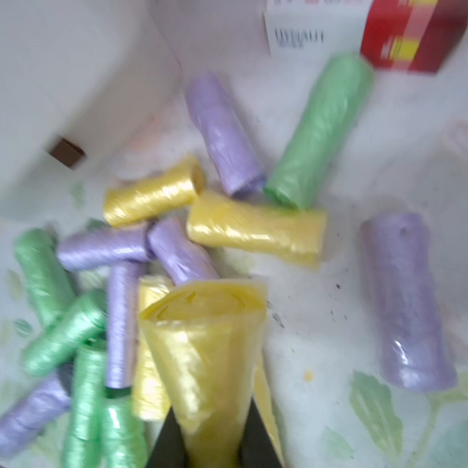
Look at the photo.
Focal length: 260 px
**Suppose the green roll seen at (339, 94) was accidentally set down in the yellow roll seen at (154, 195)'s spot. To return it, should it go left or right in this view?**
right

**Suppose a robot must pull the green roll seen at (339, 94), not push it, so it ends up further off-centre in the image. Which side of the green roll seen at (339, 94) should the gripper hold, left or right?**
right

